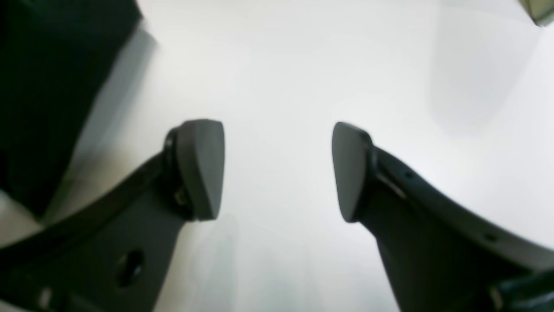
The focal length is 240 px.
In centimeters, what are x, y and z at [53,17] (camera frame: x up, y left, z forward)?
(10.8, 17.5, 18.1)

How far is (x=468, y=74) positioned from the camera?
25.5 cm

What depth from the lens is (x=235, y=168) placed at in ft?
0.60

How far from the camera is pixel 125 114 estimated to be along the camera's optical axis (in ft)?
0.59

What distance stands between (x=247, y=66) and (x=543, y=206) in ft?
1.05

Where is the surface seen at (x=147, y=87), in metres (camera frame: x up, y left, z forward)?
(0.054, 0.103, 0.186)

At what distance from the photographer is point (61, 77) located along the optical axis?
0.573 feet

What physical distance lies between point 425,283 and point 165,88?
0.658 ft

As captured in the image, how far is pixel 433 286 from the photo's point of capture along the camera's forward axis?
0.194 ft

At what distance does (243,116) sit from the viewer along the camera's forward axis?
19.5 centimetres

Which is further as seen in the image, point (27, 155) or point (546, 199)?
point (546, 199)

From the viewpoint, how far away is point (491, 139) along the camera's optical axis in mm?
239

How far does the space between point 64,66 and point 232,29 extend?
13.3 cm

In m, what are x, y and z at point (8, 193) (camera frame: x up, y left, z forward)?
(-0.024, 0.175, 0.151)

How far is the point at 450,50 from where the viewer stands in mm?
258

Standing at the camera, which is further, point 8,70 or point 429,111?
point 429,111

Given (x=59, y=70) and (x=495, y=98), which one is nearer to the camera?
(x=59, y=70)

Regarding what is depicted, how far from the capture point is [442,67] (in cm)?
25.0

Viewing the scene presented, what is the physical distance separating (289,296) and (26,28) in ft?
0.92

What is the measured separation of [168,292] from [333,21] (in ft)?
0.89

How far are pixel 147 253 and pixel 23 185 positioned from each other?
0.15 meters
